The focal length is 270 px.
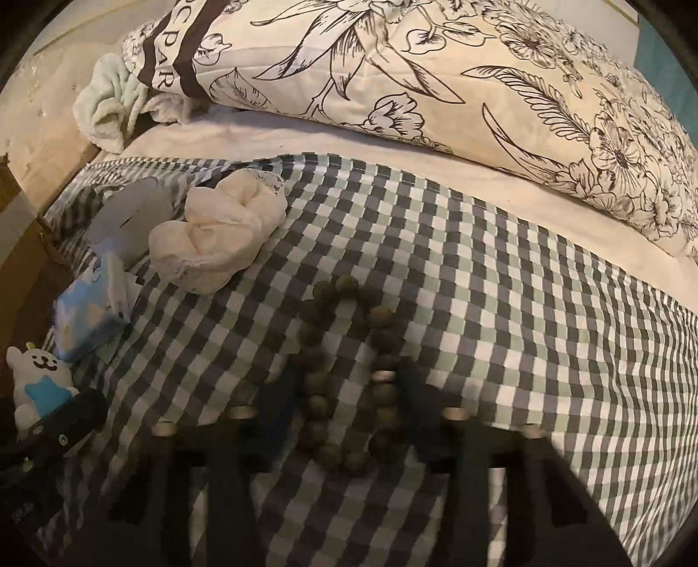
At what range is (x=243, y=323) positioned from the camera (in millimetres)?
129

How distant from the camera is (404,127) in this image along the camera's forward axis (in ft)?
0.64

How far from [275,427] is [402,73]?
0.24 m

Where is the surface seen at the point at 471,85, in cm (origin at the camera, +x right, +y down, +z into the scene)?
(9.7, -16.5, 15.0)

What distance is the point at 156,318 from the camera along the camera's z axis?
129mm

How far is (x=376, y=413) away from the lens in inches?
4.21

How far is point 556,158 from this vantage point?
0.16 meters

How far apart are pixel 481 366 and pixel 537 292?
69 millimetres

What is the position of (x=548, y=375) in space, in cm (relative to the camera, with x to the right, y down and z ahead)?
(10.6, 4.4, 11.0)

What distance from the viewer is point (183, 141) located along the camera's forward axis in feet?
0.92

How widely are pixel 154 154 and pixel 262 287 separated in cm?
32.6

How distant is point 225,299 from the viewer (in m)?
0.14

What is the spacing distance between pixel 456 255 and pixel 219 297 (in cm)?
13.9

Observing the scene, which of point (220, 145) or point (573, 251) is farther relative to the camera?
point (220, 145)

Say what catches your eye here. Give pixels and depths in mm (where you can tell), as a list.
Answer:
- checked blanket (523, 327): 127 mm
- dark bead bracelet (314, 362)

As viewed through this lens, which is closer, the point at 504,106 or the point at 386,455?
the point at 386,455

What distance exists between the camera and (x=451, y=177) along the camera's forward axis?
0.20 m

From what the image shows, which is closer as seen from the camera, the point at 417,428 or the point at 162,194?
the point at 417,428
